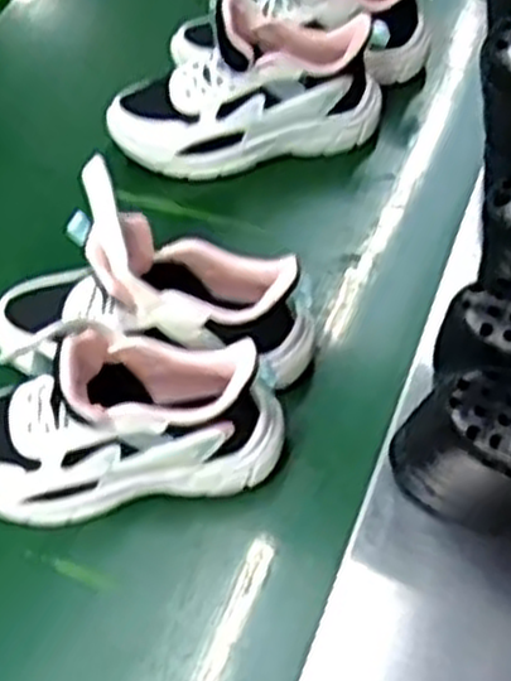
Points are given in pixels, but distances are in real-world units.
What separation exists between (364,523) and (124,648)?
179 millimetres

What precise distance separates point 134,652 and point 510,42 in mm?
464

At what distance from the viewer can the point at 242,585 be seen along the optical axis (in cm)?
65.9

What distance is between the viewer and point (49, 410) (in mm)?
649

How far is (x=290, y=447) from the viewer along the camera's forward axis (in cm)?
71.3

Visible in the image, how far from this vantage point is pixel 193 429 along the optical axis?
63.8cm

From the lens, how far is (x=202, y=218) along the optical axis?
2.725ft

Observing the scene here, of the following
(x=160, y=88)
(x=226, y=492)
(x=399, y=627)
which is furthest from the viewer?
(x=160, y=88)

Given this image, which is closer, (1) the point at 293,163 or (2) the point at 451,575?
(2) the point at 451,575

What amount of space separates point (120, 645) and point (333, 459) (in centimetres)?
20.1

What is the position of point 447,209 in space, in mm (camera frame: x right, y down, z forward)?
(150, -102, 759)

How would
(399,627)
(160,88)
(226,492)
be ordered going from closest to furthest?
(399,627) < (226,492) < (160,88)

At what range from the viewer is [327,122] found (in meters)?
0.854

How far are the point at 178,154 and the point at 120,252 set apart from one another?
0.224 meters

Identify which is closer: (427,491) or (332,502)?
(427,491)

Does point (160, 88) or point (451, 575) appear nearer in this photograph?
point (451, 575)

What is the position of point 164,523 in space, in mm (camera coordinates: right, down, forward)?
(-65, 131, 685)

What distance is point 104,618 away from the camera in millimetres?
644

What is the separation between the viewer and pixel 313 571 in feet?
2.206

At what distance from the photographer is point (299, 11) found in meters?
0.866

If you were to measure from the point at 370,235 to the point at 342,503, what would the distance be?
0.828ft

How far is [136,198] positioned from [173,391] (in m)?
0.232

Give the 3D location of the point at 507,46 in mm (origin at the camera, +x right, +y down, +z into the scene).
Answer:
(161, -188, 618)
